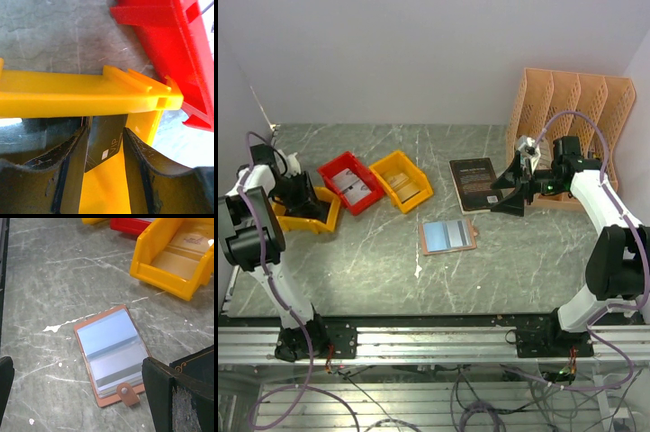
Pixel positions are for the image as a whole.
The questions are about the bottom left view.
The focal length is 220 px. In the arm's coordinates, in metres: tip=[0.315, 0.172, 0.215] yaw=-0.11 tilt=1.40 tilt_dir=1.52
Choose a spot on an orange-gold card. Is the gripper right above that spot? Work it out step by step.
Orange-gold card: pixel (189, 239)
Where the gripper would land: (128, 410)
Offset right in the picture ≈ 0.148 m
Offset up in the picture ≈ 0.299 m
Picture right, in the arm's axes = (cos(yaw), sin(yaw)) = (cos(-0.11), sin(-0.11)) = (0.994, -0.110)
Picture up, in the arm's axes = (-sin(yaw), cos(yaw)) = (0.110, 0.994)
Move = offset right × picture right + offset up × picture up = 0.148 × (0.994, -0.110) + 0.299 × (0.110, 0.994) = (0.180, 0.281) m
Goal = tip + move = (0.315, 0.172) + (0.180, 0.281) = (0.495, 0.453) m
Distance to move = √(0.180² + 0.281²) = 0.334 m
Lined up (within 0.02 m)? 0.334 ≥ 0.02, so no
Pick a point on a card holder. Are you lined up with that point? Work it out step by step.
Card holder: pixel (112, 353)
Where the gripper would land: (128, 410)
Offset right in the picture ≈ -0.017 m
Offset up in the picture ≈ 0.090 m
Picture right, in the arm's axes = (cos(yaw), sin(yaw)) = (cos(-0.11), sin(-0.11)) = (0.994, -0.110)
Picture up, in the arm's axes = (-sin(yaw), cos(yaw)) = (0.110, 0.994)
Move = offset right × picture right + offset up × picture up = -0.017 × (0.994, -0.110) + 0.090 × (0.110, 0.994) = (-0.007, 0.091) m
Goal = tip + move = (0.315, 0.172) + (-0.007, 0.091) = (0.308, 0.263) m
Distance to move = √((-0.007)² + 0.091²) = 0.091 m
Lined up (within 0.02 m)? 0.091 ≥ 0.02, so no
